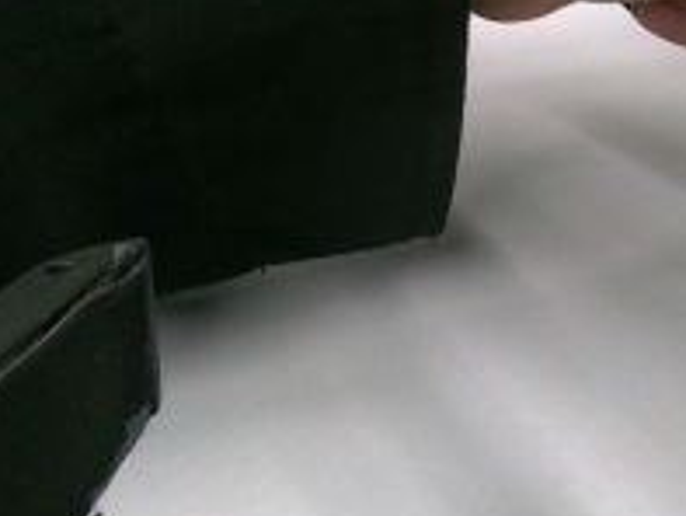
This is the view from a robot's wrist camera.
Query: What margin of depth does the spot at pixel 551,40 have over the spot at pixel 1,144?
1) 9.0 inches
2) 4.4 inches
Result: 2
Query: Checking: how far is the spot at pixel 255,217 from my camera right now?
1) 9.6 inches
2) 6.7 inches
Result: 2
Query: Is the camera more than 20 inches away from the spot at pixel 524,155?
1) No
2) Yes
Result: 1
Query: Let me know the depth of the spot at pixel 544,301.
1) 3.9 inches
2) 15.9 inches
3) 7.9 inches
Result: 3
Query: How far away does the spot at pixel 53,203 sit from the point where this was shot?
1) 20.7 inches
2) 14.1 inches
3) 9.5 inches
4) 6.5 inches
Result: 4
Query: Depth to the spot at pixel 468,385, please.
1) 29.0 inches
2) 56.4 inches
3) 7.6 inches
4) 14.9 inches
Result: 3
